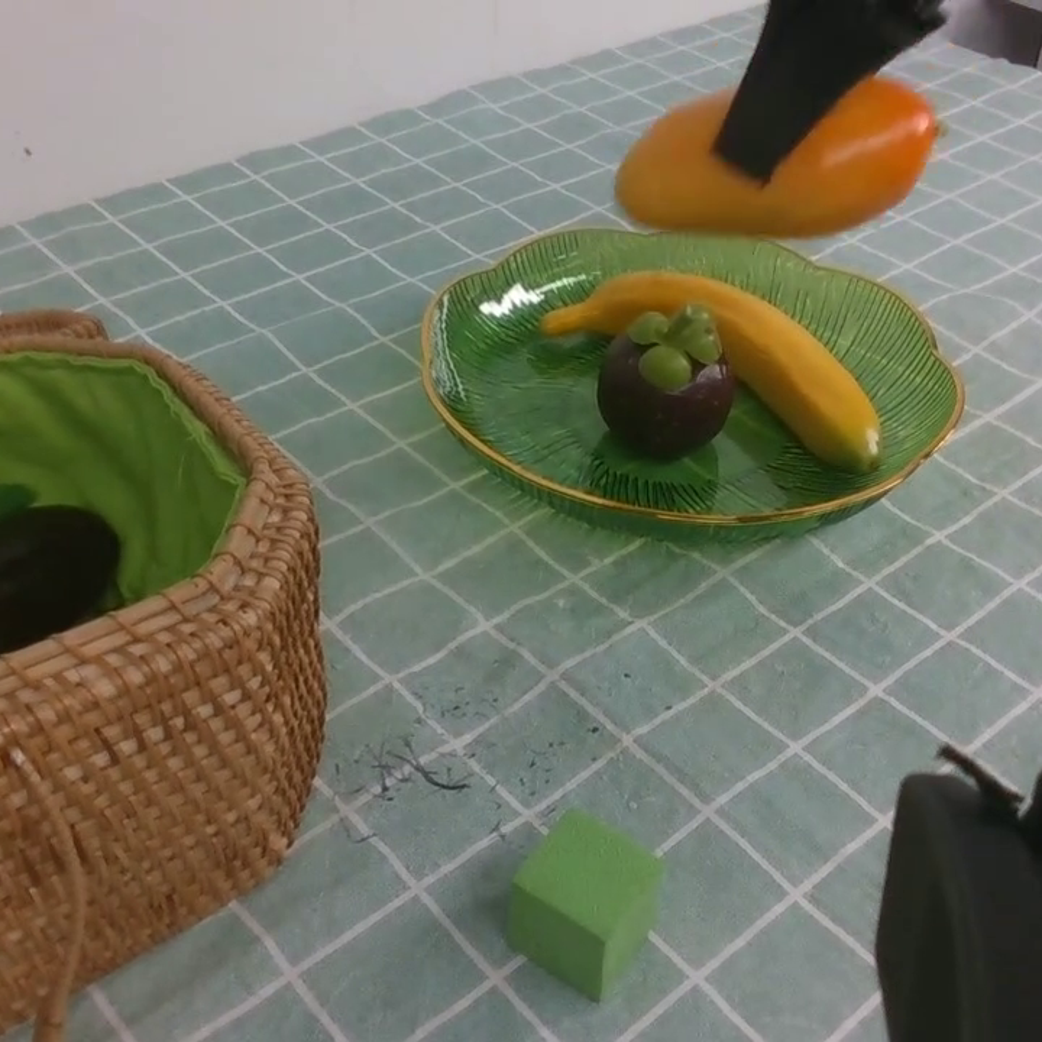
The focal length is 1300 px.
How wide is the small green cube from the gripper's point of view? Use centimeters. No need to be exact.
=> 4
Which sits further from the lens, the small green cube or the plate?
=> plate
